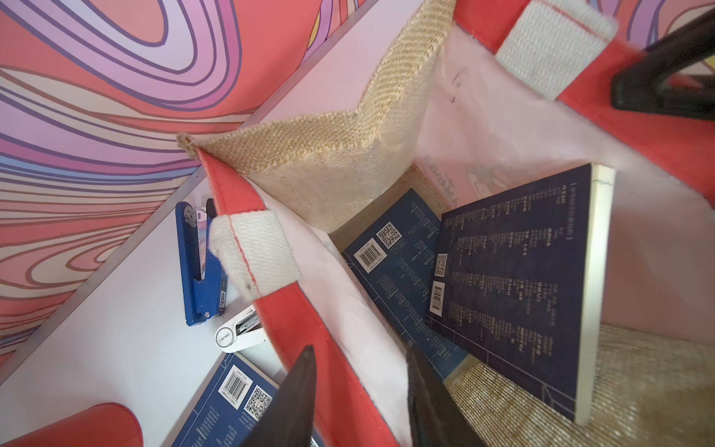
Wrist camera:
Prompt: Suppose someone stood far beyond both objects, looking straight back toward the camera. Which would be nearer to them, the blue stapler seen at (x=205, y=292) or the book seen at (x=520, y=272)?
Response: The blue stapler.

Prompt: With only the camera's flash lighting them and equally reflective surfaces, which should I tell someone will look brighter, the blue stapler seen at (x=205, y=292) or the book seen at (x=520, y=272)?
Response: The book.

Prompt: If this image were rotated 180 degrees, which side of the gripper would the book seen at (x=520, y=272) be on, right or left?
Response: Left.

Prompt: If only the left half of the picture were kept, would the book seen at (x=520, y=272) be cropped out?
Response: Yes.

